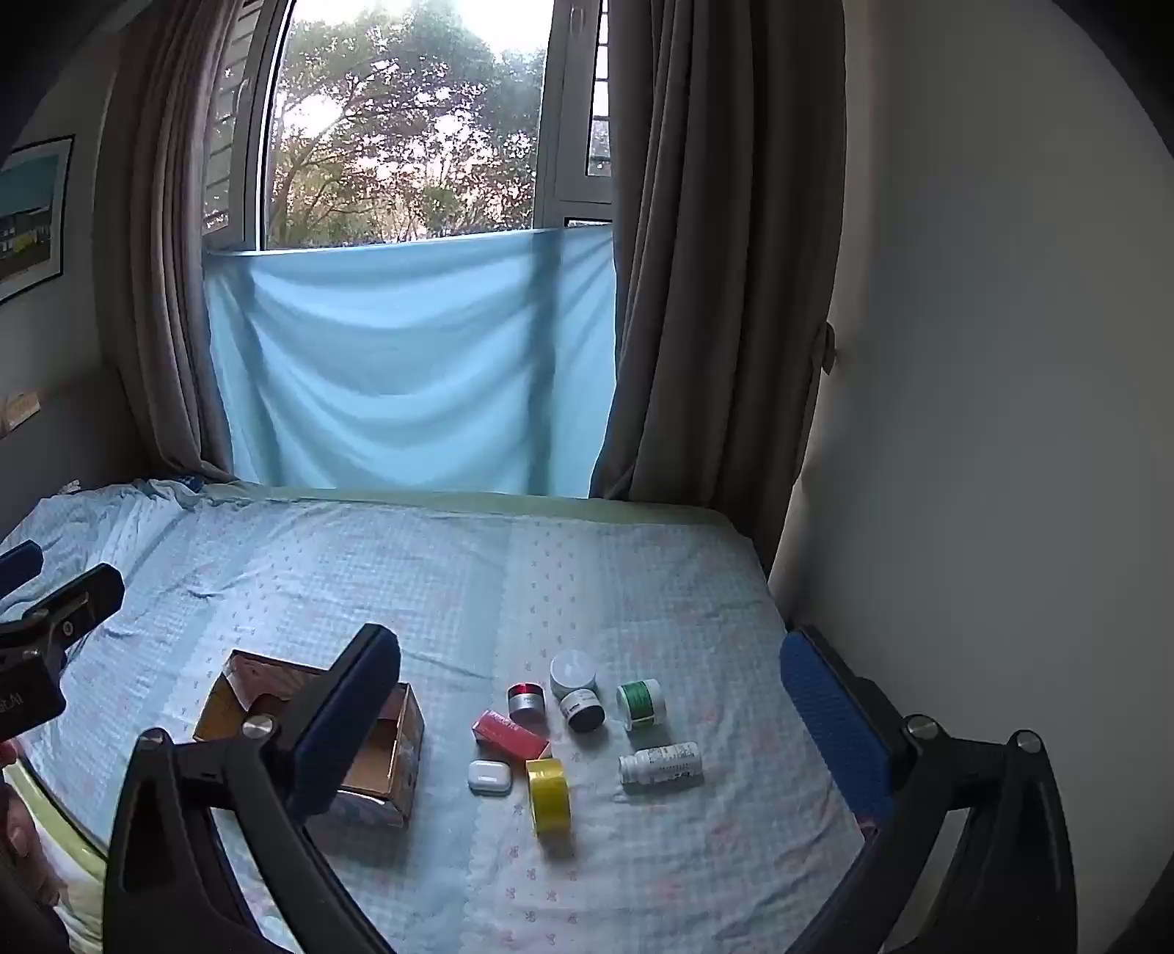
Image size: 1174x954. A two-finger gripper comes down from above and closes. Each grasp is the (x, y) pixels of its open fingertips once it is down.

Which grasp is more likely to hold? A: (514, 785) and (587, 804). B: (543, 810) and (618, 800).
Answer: A

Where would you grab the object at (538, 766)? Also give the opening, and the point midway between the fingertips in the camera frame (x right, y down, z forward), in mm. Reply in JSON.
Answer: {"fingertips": [[522, 796], [576, 790]], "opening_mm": 63, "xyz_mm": [-44, 340, 440]}

